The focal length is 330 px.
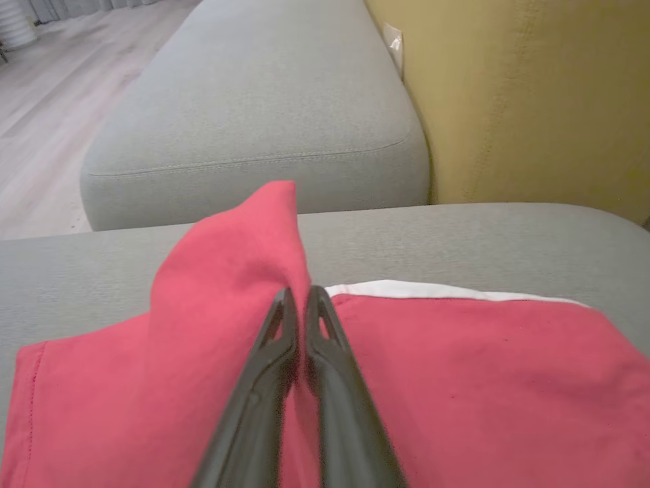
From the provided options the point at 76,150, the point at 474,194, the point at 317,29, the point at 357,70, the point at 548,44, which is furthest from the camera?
the point at 76,150

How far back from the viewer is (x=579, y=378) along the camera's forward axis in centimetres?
16.5

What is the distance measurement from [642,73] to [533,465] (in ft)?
1.303

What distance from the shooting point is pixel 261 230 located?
127mm

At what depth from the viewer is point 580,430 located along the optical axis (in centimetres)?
15.0

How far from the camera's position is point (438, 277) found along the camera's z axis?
262 millimetres

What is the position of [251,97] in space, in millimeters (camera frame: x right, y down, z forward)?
(-118, -232, 543)

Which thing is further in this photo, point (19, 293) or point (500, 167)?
point (500, 167)

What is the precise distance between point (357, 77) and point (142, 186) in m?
0.392

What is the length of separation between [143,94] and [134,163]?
20.7cm

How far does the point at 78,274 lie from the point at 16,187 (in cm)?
120.8

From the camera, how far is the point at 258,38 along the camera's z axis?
2.408 feet

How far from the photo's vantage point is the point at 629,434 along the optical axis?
14.8 centimetres

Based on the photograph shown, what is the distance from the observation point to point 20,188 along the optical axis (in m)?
1.082

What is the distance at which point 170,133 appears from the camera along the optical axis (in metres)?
0.500

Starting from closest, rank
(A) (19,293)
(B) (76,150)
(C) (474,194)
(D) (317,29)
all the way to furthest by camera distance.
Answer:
(A) (19,293), (C) (474,194), (D) (317,29), (B) (76,150)

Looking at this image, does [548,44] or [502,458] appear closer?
[502,458]

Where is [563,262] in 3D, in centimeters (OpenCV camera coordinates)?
(18.9, 1.5, 27.6)

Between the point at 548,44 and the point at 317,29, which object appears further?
the point at 317,29

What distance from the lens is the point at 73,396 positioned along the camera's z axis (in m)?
0.164

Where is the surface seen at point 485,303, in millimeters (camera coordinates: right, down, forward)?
(94, 36, 202)

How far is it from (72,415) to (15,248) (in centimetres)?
27.1

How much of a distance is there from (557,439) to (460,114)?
15.55 inches
